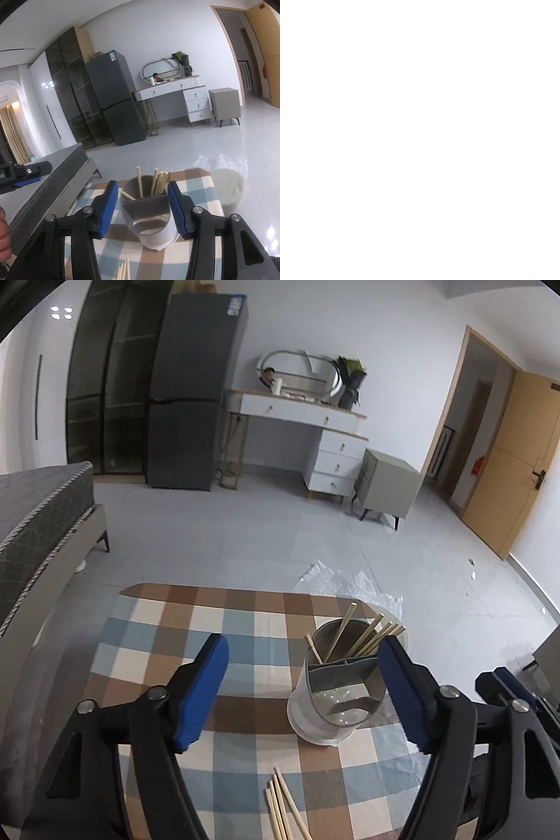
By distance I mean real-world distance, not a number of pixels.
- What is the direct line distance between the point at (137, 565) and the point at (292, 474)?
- 1.64 m
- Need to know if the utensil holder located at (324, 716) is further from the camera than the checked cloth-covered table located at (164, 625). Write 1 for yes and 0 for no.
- 0
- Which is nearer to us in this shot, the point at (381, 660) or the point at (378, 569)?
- The point at (381, 660)
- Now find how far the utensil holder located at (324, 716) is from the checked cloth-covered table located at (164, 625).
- 0.34 m
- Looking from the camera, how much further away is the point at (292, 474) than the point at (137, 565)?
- 1.23 m
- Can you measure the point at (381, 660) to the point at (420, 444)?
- 2.61 m
